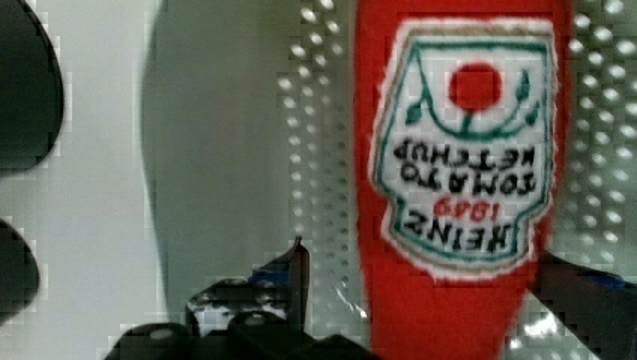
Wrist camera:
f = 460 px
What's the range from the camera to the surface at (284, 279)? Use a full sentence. The image puts the surface at (284, 279) at a depth of 12.5 centimetres.
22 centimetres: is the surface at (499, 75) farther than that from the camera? no
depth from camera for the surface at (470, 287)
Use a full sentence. Measured from the camera, the surface at (470, 287) is 14.5 centimetres away.
